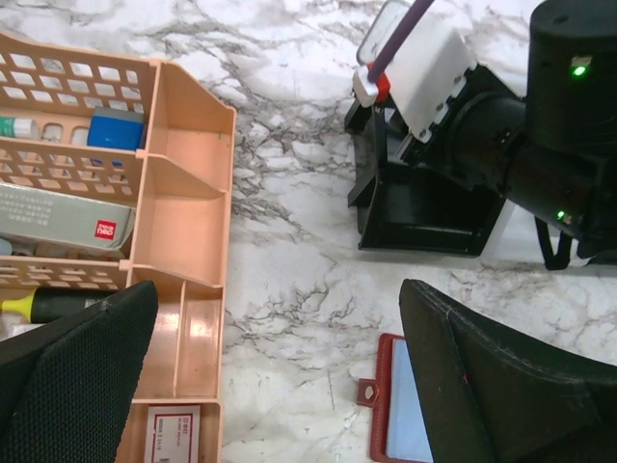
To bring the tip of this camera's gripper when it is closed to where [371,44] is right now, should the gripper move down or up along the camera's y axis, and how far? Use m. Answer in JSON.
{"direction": "up", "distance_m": 0.131}

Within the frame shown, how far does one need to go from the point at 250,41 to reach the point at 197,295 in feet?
0.95

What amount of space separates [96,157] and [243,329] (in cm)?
17.4

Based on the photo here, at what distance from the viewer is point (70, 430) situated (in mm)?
89

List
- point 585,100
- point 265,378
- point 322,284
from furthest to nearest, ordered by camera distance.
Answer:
point 322,284 → point 265,378 → point 585,100

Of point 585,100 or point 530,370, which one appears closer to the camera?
point 530,370

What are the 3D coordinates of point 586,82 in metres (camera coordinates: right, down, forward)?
(0.121, -0.065, 0.183)

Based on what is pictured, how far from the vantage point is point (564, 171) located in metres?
0.23

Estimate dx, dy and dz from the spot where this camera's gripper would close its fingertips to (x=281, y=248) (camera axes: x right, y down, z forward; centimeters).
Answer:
(-1.4, -0.5, 23.3)

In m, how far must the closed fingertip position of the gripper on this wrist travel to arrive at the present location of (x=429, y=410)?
0.06

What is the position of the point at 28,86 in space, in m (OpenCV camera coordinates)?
(-0.229, -0.119, 0.334)

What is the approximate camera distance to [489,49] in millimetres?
546

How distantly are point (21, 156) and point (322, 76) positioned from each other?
0.987ft

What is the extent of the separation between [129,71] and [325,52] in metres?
0.23

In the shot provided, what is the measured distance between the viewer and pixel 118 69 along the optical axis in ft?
1.05

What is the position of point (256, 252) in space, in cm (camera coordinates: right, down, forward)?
(-4.6, 1.9, 37.5)

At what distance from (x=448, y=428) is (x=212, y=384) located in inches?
9.57

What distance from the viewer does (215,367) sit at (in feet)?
1.04

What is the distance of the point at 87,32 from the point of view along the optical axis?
0.41m

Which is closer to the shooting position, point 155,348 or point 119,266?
point 119,266

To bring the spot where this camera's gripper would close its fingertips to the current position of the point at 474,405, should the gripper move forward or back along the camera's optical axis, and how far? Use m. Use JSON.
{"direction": "back", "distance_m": 0.058}

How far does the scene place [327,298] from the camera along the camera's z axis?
375 mm

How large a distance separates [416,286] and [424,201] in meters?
0.26

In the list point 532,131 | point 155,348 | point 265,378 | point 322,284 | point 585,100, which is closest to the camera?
point 585,100

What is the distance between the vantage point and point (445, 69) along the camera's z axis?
26.1 cm

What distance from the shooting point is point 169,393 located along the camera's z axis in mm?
307

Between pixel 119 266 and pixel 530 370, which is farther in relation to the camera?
pixel 119 266
